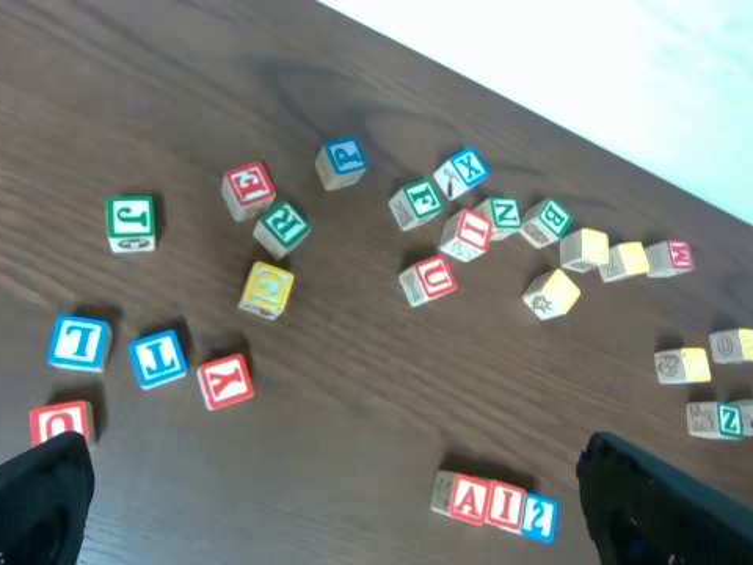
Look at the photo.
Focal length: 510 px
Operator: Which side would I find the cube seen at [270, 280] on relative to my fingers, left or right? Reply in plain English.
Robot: For alignment with the cube seen at [270, 280], the direction of travel is left.
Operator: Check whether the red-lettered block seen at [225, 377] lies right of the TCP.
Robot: No
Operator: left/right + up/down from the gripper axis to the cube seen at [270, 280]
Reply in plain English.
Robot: To center the cube seen at [270, 280] on the tool axis, the gripper moves 4.3 cm to the left and 8.5 cm down.
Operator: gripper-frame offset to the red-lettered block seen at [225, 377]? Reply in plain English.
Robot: The fingertips will meet the red-lettered block seen at [225, 377] after a gripper-frame move of 7.0 cm to the left, 13.1 cm down and 20.3 cm forward.
